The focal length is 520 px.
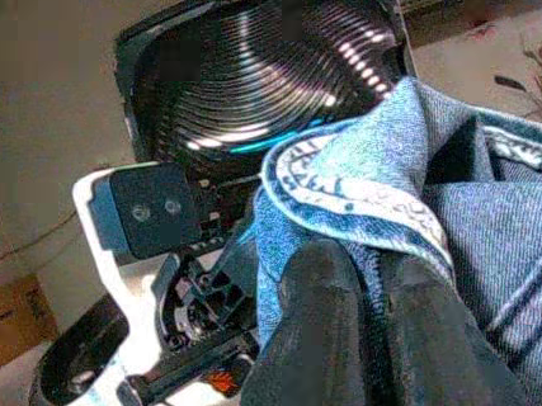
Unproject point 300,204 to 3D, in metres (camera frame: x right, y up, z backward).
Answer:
(0.006, 0.000, -0.099)

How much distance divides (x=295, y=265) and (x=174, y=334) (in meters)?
0.150

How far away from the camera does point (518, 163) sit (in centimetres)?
12.6

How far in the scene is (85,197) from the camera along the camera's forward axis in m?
0.216

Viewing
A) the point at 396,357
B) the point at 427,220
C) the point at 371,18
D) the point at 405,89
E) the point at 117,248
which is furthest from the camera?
the point at 371,18

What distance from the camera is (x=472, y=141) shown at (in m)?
0.124

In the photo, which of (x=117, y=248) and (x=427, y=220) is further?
(x=117, y=248)

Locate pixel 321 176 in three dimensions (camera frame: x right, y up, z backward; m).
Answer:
(0.010, 0.005, -0.103)

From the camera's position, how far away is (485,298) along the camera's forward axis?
0.098 meters

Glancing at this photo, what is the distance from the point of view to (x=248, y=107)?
810 millimetres

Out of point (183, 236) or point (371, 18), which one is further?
point (371, 18)

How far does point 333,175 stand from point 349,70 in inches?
27.91

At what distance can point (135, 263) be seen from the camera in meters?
0.217

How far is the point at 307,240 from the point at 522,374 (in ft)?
0.156

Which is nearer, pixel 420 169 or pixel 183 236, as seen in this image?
pixel 420 169

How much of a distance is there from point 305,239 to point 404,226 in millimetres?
21

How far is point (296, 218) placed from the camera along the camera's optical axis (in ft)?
0.324

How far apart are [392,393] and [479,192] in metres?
0.055

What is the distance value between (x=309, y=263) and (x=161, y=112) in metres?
0.803

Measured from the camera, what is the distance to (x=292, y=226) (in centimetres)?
10.3

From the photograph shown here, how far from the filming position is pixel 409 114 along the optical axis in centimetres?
11.2

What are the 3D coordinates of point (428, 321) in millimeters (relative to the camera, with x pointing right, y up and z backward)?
(21, -16, -66)

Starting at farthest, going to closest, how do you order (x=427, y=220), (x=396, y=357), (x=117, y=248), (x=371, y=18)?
(x=371, y=18), (x=117, y=248), (x=427, y=220), (x=396, y=357)
